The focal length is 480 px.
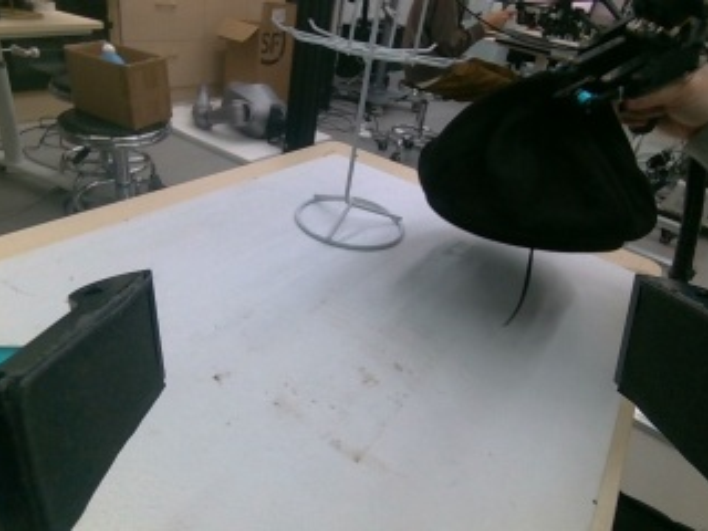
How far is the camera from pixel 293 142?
1.782 meters

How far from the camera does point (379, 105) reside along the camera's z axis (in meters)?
3.576

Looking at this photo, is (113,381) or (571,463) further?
(571,463)

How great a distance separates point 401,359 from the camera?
406 millimetres

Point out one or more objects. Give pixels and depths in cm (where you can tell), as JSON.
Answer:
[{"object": "white wire rack", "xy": [348, 209]}, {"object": "black cap", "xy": [536, 167], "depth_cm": 43.8}, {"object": "white mat", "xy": [315, 332], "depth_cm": 41.7}]

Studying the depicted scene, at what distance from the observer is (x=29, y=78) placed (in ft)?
7.506

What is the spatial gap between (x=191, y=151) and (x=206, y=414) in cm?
239.5

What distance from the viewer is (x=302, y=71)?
1654 mm

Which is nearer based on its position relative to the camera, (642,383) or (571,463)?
(642,383)

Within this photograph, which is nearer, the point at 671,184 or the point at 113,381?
the point at 113,381

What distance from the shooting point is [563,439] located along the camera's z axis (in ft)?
1.187

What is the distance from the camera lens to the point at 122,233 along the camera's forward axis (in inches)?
19.70

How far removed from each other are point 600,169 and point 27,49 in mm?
2430

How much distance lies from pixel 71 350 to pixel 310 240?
0.499 meters

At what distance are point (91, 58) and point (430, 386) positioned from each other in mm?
1380

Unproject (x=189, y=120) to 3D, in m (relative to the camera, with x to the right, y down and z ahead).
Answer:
(-0.968, -0.850, 2.786)

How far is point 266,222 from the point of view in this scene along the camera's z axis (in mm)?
574

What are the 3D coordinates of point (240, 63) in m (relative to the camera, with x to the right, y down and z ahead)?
(-0.734, -1.302, 3.062)
